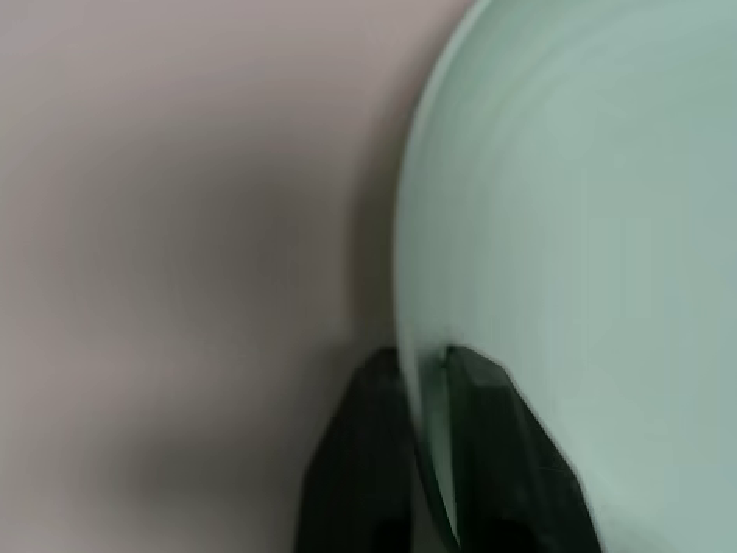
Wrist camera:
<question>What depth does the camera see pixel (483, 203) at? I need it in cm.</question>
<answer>The range from the camera to pixel (483, 203) is 12.5 centimetres.</answer>
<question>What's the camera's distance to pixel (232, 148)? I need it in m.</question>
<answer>Relative to the camera, pixel (232, 148) sits at a depth of 0.138 metres.</answer>
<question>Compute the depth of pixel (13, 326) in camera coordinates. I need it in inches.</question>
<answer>The estimated depth of pixel (13, 326) from the camera is 5.0 inches.</answer>
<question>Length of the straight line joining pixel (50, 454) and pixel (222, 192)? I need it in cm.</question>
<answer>The estimated distance from pixel (222, 192) to pixel (50, 454) is 6.6 centimetres.</answer>
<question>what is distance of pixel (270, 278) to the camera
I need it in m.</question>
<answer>The range from the camera to pixel (270, 278) is 0.134 metres.</answer>
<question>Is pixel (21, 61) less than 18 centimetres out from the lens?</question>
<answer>Yes.</answer>
